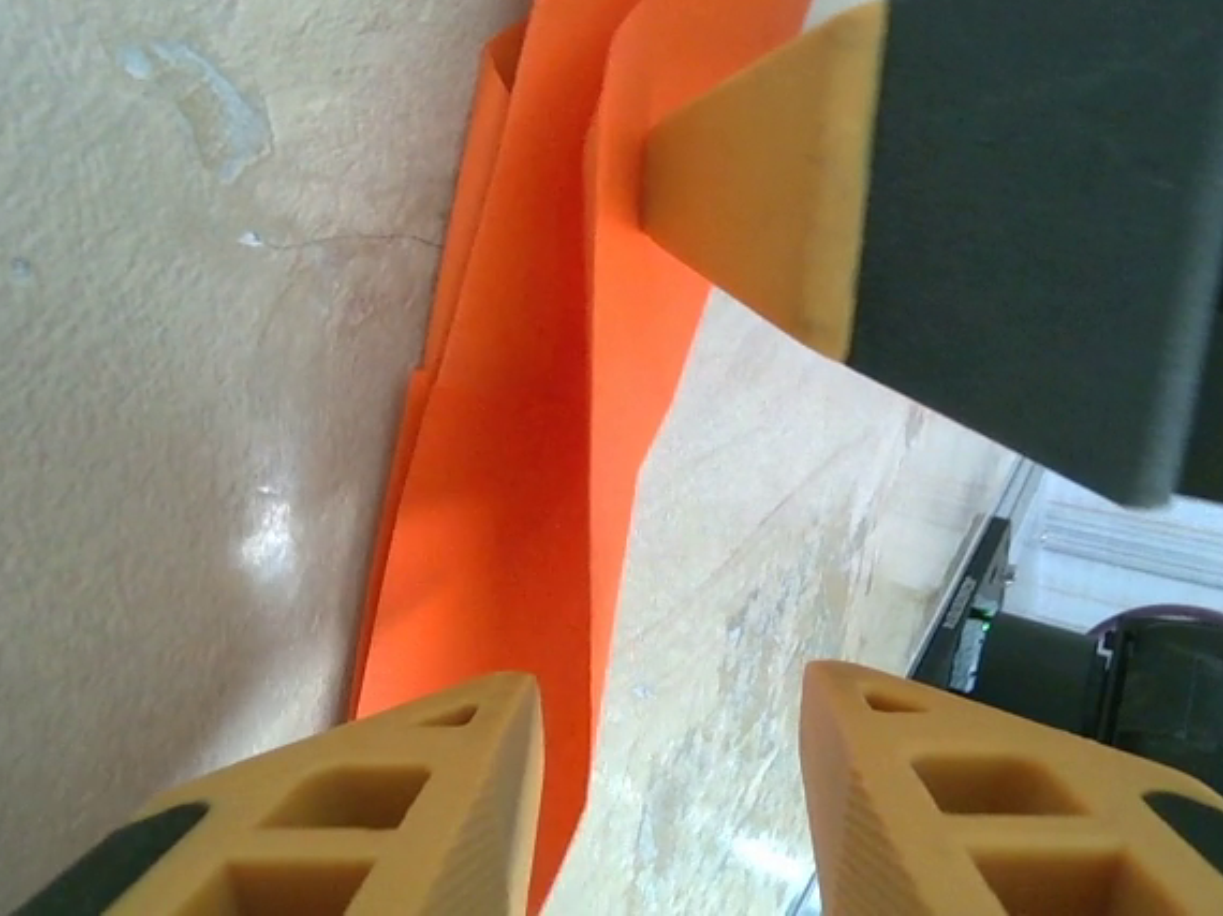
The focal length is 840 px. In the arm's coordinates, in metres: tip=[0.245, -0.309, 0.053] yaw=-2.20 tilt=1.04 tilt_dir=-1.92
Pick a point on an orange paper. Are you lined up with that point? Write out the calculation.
Orange paper: pixel (518, 466)
Where the gripper would land if it went straight down: (431, 618)
Offset right in the image ≈ 0.015 m
Offset up in the image ≈ 0.018 m
Image right, in the arm's axes = (cos(yaw), sin(yaw)) = (cos(-2.20), sin(-2.20)) = (-0.589, -0.808)
Image up, in the arm's axes = (-sin(yaw), cos(yaw)) = (0.808, -0.589)
Move = offset right · image right + offset up · image up = 0.015 · (-0.589, -0.808) + 0.018 · (0.808, -0.589) = (0.006, -0.023) m
Target = tip + move = (0.245, -0.309) + (0.006, -0.023) = (0.251, -0.332) m
Distance to move = √(0.006² + (-0.023)²) = 0.024 m
Lined up (within 0.02 m)? 0.024 ≥ 0.02, so no
